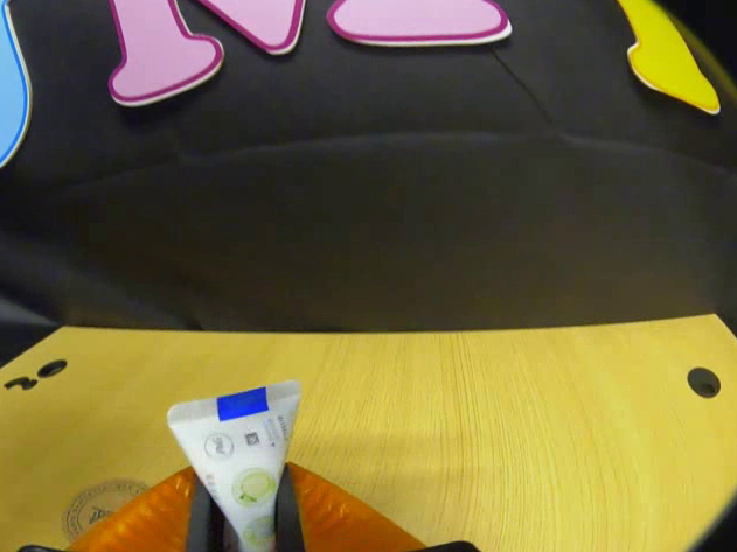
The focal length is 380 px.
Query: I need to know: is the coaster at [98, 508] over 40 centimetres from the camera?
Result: No.
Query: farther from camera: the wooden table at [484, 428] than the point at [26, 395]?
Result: No.
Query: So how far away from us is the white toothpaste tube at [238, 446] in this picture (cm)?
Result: 10.2 centimetres.
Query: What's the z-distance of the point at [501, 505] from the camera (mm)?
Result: 198 millimetres.
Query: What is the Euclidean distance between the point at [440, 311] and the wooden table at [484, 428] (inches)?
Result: 6.5 inches.
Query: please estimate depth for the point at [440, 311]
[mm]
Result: 410 millimetres.
